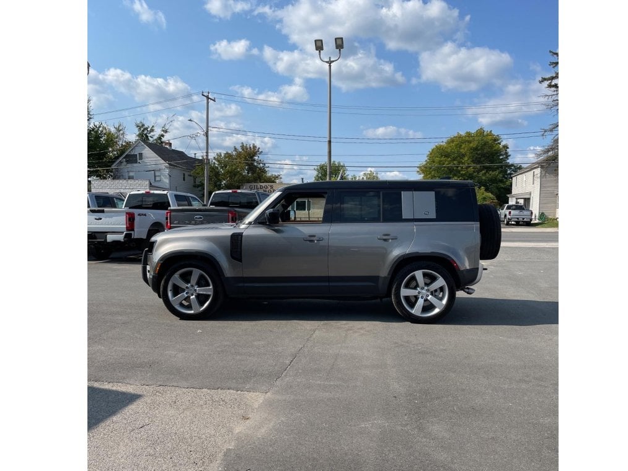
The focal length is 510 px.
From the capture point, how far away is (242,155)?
58.9 metres

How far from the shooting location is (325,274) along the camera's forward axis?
660 centimetres

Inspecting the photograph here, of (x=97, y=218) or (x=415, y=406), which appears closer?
(x=415, y=406)

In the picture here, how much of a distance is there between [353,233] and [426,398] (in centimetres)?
292

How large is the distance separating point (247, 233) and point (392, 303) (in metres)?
2.24

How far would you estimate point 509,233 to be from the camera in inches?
1119

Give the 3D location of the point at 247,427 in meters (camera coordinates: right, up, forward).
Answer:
(-0.46, -1.33, 3.49)

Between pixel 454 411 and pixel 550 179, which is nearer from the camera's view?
pixel 454 411

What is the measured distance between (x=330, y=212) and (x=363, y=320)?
150 cm

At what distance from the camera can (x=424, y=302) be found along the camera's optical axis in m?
6.51

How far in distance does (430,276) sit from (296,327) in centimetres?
185

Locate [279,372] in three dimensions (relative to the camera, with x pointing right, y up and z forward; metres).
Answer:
(-0.32, -1.26, 4.63)

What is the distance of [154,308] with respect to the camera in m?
7.54

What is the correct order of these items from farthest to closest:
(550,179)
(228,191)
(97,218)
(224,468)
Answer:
(550,179) > (228,191) > (97,218) > (224,468)

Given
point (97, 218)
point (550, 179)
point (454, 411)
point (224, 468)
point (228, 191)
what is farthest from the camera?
point (550, 179)

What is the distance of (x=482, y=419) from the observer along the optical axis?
3602mm

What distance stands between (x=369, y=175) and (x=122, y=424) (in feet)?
175

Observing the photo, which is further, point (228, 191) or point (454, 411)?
point (228, 191)

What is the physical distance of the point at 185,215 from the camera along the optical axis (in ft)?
40.6

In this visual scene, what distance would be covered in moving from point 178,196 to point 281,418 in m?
15.0

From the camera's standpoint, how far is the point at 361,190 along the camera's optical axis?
665cm

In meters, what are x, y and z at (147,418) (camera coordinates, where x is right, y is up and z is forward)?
(-1.19, -1.32, 3.65)

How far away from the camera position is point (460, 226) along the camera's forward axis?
654cm
